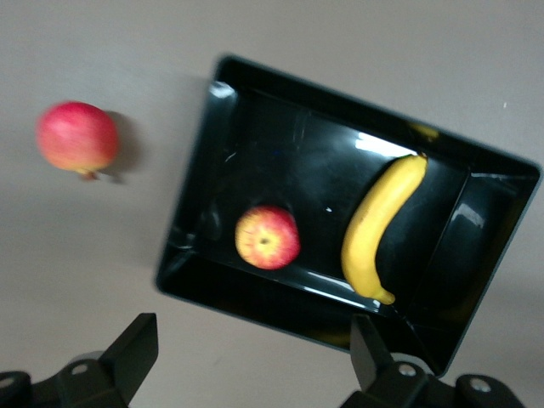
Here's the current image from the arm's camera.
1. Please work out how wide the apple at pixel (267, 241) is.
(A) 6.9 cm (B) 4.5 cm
A
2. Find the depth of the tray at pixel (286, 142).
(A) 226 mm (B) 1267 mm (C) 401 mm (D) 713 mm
C
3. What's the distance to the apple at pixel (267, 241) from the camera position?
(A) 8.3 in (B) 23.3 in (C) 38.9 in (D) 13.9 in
D
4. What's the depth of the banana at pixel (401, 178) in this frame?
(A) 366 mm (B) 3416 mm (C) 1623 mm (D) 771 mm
A
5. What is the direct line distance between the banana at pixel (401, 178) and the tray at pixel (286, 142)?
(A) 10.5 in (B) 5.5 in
B
